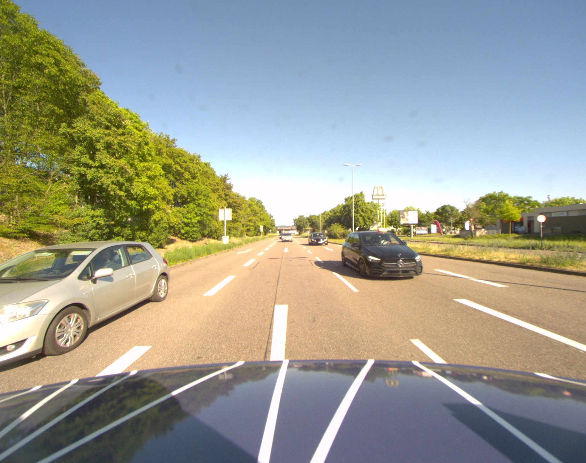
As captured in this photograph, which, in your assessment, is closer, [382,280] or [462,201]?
[382,280]

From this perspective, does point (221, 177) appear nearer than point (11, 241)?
No

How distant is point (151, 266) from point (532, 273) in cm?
1203

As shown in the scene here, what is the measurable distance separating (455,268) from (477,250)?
12.9ft

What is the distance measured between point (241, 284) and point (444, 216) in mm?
71562

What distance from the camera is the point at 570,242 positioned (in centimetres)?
2545

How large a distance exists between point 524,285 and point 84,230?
17842 mm

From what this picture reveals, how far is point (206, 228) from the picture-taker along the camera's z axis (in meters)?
31.8

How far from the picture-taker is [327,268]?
11152 millimetres

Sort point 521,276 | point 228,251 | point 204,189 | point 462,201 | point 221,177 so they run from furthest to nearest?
point 221,177
point 462,201
point 204,189
point 228,251
point 521,276

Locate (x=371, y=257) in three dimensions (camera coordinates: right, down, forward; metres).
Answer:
(2.50, 0.82, 8.14)

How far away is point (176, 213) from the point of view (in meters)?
20.9

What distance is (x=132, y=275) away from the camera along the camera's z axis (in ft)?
16.6

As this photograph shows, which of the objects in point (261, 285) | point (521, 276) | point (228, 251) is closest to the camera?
point (261, 285)

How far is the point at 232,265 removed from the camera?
44.7 feet

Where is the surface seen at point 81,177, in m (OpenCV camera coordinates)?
(-11.37, -2.89, 13.19)

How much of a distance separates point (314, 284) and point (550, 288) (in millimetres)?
6254

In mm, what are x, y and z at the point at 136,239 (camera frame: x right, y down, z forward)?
(-11025, 574, 17326)

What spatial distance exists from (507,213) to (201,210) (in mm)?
35500

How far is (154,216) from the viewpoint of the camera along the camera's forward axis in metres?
18.3

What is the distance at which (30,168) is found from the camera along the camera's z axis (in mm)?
14441

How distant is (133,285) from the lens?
4.90 m
